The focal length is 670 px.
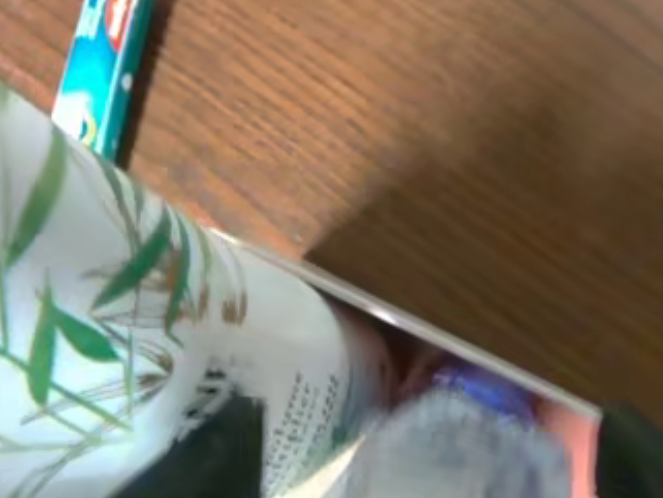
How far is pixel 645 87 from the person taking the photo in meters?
0.223

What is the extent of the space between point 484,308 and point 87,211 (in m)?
0.171

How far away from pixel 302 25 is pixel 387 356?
0.409 ft

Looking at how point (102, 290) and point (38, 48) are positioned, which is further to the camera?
point (38, 48)

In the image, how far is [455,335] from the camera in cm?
22.7

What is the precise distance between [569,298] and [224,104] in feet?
0.466

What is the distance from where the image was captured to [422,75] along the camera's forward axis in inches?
9.39

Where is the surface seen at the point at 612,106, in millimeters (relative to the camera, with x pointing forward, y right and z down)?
(225, 100, -51)

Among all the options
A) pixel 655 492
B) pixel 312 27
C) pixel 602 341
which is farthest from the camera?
pixel 312 27

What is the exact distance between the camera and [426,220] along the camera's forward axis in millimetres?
233

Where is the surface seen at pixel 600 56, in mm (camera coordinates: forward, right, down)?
(227, 97, -69)

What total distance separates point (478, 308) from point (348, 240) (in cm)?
5.1

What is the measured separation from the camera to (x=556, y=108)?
0.228 meters

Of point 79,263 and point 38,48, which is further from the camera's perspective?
point 38,48

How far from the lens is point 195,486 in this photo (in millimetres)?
73

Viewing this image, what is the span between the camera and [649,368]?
0.215m

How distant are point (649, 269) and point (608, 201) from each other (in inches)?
1.07

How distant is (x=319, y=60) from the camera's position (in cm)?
24.6

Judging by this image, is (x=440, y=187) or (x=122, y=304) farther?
(x=440, y=187)

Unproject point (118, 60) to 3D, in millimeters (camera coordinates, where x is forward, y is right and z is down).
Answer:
(239, -73, -65)

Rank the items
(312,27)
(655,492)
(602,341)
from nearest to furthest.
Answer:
1. (655,492)
2. (602,341)
3. (312,27)

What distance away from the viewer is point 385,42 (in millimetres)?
242

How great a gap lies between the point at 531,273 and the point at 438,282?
32mm
